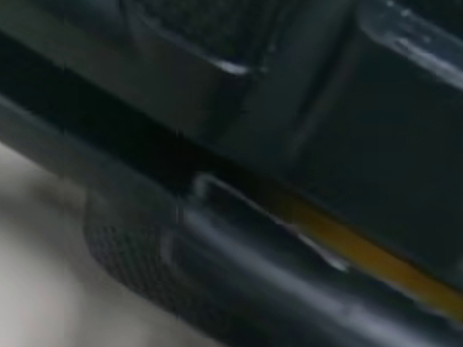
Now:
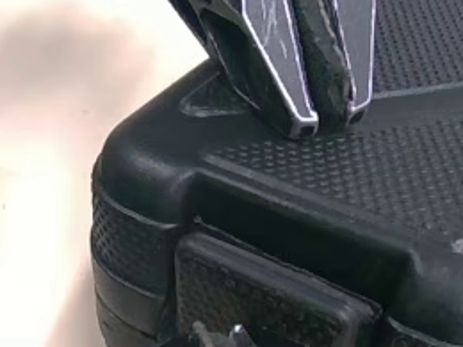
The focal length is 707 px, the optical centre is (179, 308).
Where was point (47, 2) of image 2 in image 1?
out of view
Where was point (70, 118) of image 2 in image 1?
out of view
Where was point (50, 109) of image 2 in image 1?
out of view
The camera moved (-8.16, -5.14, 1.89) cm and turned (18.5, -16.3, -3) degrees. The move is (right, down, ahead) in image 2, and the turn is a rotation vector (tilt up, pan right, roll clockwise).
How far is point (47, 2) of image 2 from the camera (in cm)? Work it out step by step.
Same point in image 1: out of view, so can't triangulate
Depth by eye ≈ 32.3 cm
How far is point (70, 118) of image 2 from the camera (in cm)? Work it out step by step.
Same point in image 1: out of view, so can't triangulate
Depth by eye ≈ 24.2 cm
